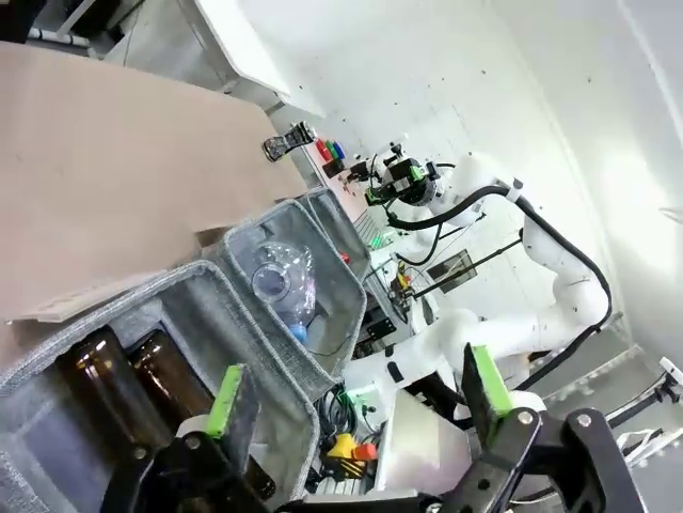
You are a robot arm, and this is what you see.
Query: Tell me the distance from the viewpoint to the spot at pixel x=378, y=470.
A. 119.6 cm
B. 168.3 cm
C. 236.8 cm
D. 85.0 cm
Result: D
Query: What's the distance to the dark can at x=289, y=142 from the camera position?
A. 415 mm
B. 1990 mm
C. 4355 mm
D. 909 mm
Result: D
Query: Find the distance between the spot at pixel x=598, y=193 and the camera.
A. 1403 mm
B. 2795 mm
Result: B
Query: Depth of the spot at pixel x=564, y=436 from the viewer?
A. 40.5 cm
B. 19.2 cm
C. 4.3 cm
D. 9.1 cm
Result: D
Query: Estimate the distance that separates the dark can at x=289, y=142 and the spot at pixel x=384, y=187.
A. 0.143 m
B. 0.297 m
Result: B
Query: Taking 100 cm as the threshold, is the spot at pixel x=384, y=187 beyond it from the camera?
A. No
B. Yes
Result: A
